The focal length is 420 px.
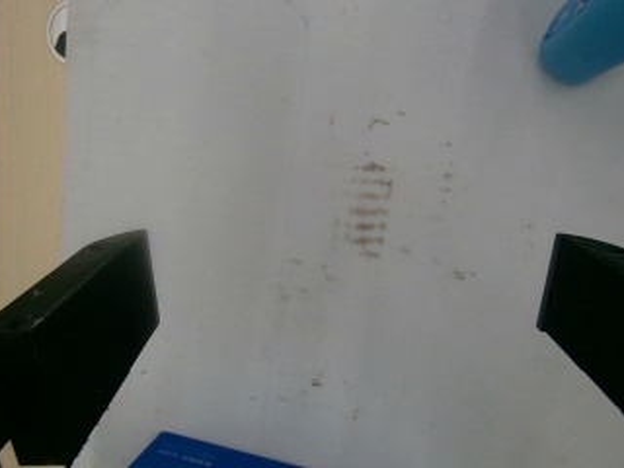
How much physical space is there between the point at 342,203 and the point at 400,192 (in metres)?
0.04

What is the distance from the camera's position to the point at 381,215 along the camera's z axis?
1.062 ft

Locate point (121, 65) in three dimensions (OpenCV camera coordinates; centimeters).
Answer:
(-15.5, -13.8, 34.1)

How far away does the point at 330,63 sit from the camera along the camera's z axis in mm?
316

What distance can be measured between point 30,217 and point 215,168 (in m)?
0.20

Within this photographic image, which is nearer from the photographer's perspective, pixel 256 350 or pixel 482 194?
pixel 482 194

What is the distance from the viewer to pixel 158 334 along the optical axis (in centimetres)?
36.6

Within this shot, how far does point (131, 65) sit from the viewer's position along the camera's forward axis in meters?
0.34

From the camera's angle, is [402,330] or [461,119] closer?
[461,119]

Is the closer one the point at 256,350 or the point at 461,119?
the point at 461,119

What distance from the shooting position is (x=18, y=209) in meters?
0.40

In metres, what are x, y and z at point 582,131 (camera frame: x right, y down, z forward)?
(0.188, -0.071, 0.296)

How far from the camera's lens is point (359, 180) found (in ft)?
1.06

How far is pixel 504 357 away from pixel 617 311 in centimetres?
28.2

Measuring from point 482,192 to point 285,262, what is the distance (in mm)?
158

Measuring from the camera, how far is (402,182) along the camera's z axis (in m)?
0.32

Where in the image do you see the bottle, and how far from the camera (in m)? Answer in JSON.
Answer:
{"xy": [611, 34], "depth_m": 0.214}

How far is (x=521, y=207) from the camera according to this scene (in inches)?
12.13
